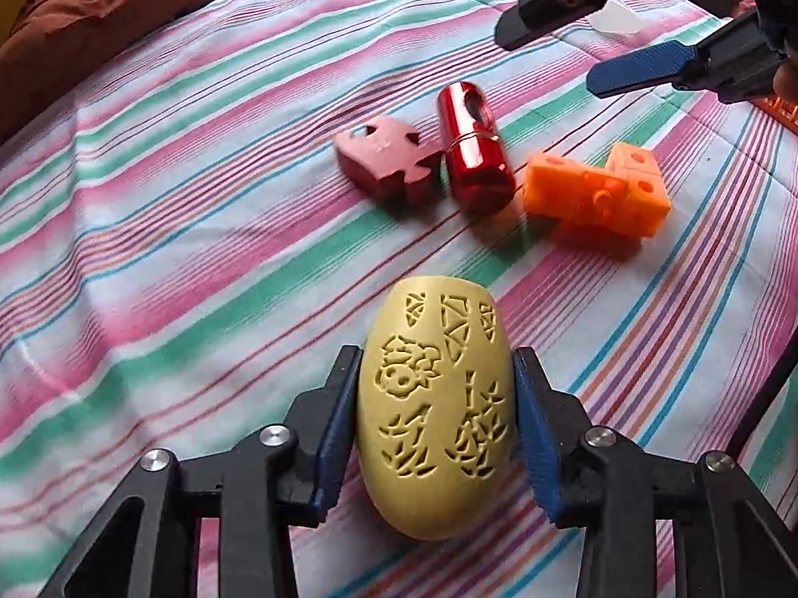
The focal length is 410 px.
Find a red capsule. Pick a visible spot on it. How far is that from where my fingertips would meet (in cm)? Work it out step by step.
Where the fingertips would meet: at (434, 356), depth ≈ 13.1 cm
Red capsule: at (473, 157), depth ≈ 15.9 cm
Forward = object depth - fingertip depth = 15.9 - 13.1 = 2.8 cm
Right of the fingertips ≈ 1.5 cm
Down from the fingertips ≈ -7.1 cm
Total distance = √(forward² + right² + down²) = √(2.8² + 1.5² + (-7.1)²) = 7.8 cm
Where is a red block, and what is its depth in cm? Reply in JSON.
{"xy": [385, 170], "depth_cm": 16.3}
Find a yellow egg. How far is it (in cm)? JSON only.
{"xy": [436, 405], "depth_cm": 9.0}
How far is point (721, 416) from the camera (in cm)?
11.6
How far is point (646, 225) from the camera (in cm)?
15.3
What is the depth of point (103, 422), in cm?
10.4
